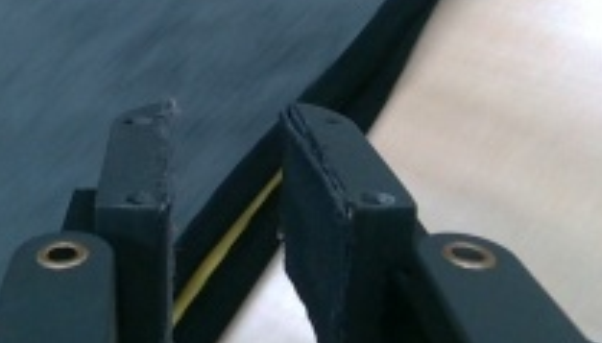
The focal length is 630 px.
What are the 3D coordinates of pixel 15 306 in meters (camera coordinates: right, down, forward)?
(-0.028, 0.013, 0.059)

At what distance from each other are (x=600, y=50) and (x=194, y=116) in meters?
0.114

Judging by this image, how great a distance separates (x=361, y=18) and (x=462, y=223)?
7.1cm

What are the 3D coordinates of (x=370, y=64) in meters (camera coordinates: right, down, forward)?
(0.019, -0.031, 0.188)

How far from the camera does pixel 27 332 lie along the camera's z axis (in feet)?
0.183

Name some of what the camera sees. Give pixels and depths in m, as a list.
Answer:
- yellow strip (194, 286): 0.154 m

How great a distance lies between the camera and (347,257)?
7.4cm

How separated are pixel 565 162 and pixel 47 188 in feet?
0.444

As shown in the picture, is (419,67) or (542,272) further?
(419,67)

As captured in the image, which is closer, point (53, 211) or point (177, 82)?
point (53, 211)

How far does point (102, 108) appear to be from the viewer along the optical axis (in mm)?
183

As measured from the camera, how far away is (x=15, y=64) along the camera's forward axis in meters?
0.193

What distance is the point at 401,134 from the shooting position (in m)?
0.177

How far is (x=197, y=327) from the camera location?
0.492ft

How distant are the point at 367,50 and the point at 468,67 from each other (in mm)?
28

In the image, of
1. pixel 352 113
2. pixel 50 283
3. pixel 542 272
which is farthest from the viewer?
pixel 352 113

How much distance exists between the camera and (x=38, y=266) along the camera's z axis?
0.064 metres

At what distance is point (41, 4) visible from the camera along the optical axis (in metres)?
0.208
